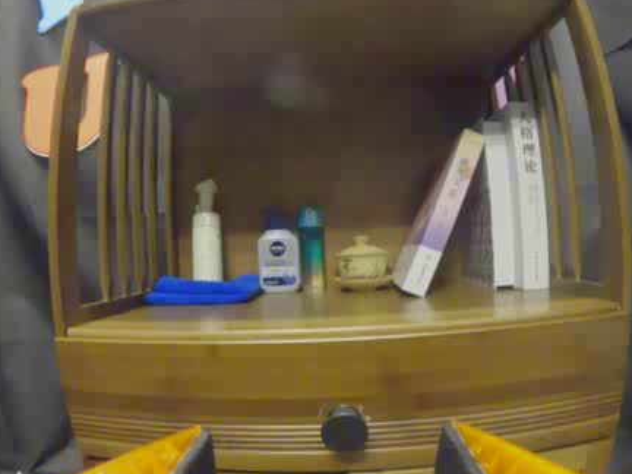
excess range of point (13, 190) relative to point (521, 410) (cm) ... 67
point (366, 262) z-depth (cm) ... 67
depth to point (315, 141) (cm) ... 76
